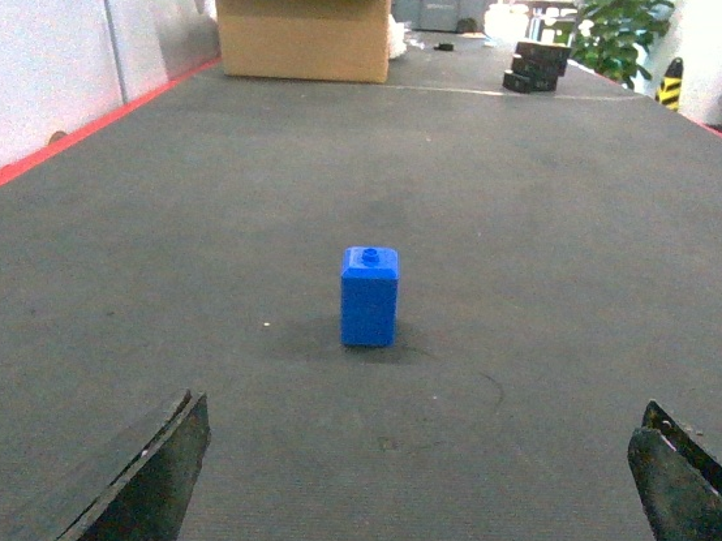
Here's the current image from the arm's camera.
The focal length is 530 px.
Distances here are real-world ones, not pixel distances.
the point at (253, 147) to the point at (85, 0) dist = 465 millimetres
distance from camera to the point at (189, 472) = 97 millimetres
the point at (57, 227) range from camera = 648 millimetres
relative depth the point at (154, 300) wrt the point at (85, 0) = -528 millimetres
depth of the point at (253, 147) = 942 millimetres
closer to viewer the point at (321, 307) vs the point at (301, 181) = The point at (321, 307)
